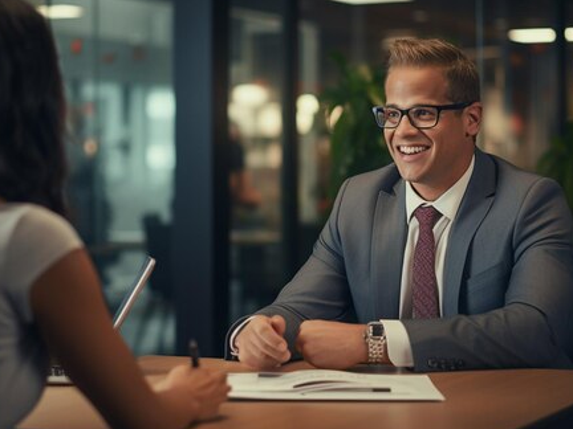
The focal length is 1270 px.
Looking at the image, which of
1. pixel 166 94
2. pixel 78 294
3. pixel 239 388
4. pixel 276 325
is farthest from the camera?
pixel 166 94

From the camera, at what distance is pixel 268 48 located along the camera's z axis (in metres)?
6.85

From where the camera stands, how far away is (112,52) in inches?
263

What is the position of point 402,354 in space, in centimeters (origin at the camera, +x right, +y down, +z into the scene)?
(24, 29, 268)

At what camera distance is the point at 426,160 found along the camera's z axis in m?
3.13

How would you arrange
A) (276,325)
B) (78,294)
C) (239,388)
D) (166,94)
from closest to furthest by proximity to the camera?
(78,294)
(239,388)
(276,325)
(166,94)

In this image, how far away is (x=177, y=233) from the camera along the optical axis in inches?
218

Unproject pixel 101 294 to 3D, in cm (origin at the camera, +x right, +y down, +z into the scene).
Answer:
(-27, 12, 182)

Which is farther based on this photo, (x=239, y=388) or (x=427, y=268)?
(x=427, y=268)

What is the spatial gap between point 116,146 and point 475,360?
428 centimetres

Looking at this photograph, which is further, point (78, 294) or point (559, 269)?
point (559, 269)

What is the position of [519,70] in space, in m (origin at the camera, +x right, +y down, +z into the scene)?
(1.28, -0.79, 7.04)

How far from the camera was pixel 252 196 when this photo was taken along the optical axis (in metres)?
6.88

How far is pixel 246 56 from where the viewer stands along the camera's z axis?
6.81 m

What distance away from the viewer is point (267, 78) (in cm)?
683

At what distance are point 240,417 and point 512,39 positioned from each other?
5205 mm

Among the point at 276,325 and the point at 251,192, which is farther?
the point at 251,192

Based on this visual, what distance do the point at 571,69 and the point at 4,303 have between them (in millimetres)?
5741

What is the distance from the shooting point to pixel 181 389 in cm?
204

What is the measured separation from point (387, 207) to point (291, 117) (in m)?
3.63

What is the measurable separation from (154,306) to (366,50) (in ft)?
5.82

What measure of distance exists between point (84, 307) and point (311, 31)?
5.24 metres

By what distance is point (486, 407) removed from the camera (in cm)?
223
